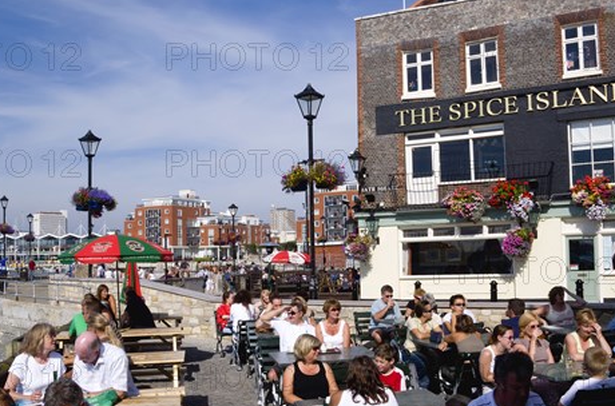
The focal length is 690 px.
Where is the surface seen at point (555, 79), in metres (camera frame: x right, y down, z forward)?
(7.95, -3.97, 22.33)

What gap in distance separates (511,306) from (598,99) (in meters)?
13.7

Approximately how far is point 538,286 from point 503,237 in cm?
185

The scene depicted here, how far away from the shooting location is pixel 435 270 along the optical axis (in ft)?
77.5

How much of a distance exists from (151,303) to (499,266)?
1115 cm

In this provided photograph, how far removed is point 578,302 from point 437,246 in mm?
9456

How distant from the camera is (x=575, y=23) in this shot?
2215cm

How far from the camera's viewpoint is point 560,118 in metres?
22.2

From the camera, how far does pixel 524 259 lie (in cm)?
2198

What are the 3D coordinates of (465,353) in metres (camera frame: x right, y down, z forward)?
(2.08, 1.97, 9.15)

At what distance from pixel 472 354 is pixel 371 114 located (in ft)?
54.8

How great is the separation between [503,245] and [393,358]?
1555 cm

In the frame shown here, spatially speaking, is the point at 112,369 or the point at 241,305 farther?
the point at 241,305

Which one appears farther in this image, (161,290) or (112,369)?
(161,290)

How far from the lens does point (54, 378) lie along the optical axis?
22.3 ft

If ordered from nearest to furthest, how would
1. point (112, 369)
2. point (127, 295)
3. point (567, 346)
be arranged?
point (112, 369)
point (567, 346)
point (127, 295)

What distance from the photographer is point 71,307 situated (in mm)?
23968

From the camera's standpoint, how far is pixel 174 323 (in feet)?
61.5

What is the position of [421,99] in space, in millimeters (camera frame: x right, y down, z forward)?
(3985, -3614, 24225)

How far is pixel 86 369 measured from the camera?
6.55 m

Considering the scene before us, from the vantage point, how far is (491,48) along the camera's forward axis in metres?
23.6

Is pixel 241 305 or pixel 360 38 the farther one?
pixel 360 38

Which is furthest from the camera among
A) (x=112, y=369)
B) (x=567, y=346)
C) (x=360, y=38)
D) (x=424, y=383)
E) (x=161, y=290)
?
(x=360, y=38)
